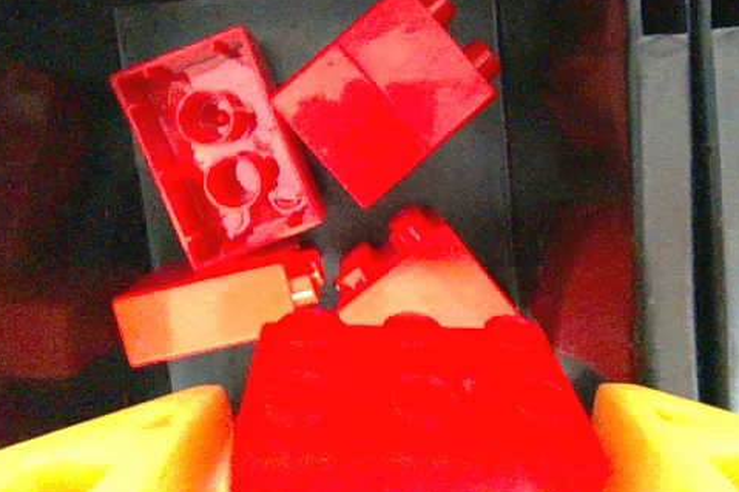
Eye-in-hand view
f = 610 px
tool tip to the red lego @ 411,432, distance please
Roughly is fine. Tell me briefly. The straight-line distance between the gripper tips and the red lego @ 411,432 is 2 cm.
